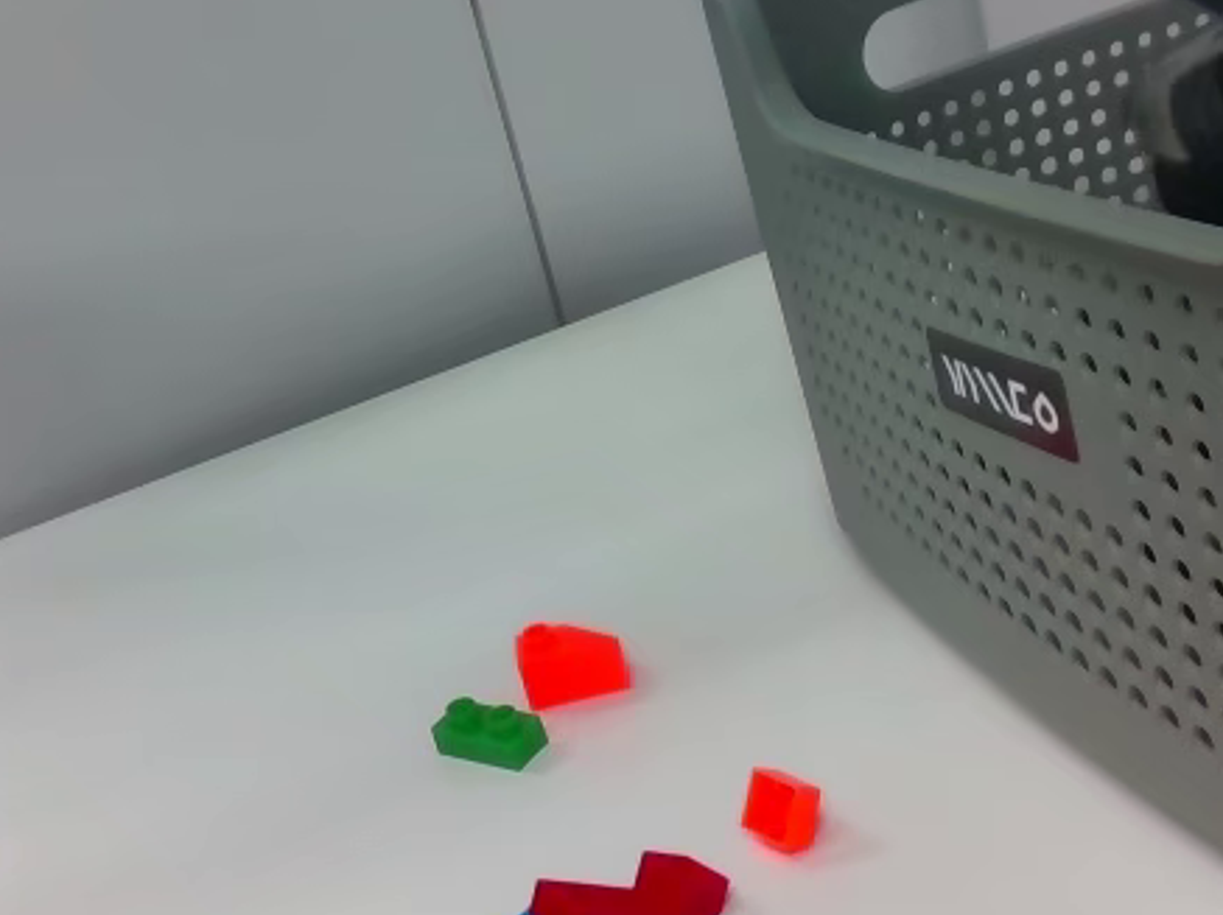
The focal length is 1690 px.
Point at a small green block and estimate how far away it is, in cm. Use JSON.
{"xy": [502, 737], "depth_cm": 50.8}
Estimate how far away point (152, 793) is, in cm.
55.1
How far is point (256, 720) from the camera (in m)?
0.57
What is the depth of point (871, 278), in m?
0.45
